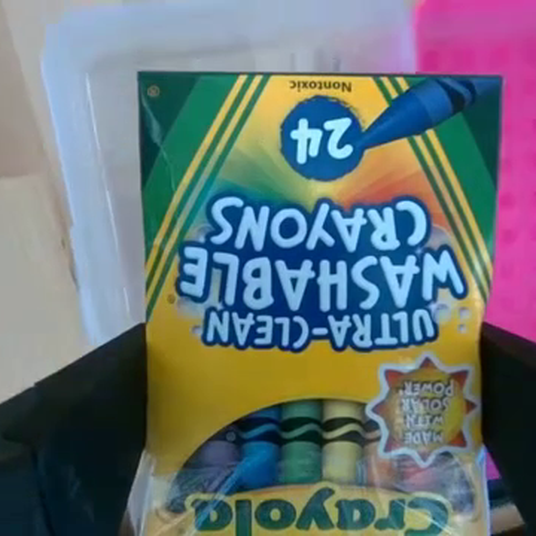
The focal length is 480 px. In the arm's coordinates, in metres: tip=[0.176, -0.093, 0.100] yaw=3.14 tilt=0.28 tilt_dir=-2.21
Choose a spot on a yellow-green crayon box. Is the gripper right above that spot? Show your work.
Yellow-green crayon box: at (314, 268)
Where the gripper would land: (302, 350)
Error right in the image ≈ -0.003 m
Error up in the image ≈ 0.022 m
Image right, in the arm's axes = (cos(yaw), sin(yaw)) = (cos(3.14), sin(3.14)) = (-1.000, 0.002)
Image up, in the arm's axes = (-sin(yaw), cos(yaw)) = (-0.002, -1.000)
Move = error right · image right + error up · image up = -0.003 · (-1.000, 0.002) + 0.022 · (-0.002, -1.000) = (0.003, -0.022) m
Goal = tip + move = (0.176, -0.093) + (0.003, -0.022) = (0.179, -0.115) m
Distance to move = √(0.003² + (-0.022)²) = 0.022 m
Lined up (within 0.02 m)? 0.022 ≥ 0.02, so no
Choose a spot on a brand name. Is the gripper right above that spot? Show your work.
Brand name: at (317, 514)
Where the gripper would land: (302, 350)
Error right in the image ≈ -0.003 m
Error up in the image ≈ -0.024 m
Image right, in the arm's axes = (cos(yaw), sin(yaw)) = (cos(3.14), sin(3.14)) = (-1.000, 0.002)
Image up, in the arm's axes = (-sin(yaw), cos(yaw)) = (-0.002, -1.000)
Move = error right · image right + error up · image up = -0.003 · (-1.000, 0.002) + (-0.024) · (-0.002, -1.000) = (0.003, 0.024) m
Goal = tip + move = (0.176, -0.093) + (0.003, 0.024) = (0.179, -0.069) m
Distance to move = √(0.003² + 0.024²) = 0.024 m
Lined up (within 0.02 m)? 0.024 ≥ 0.02, so no
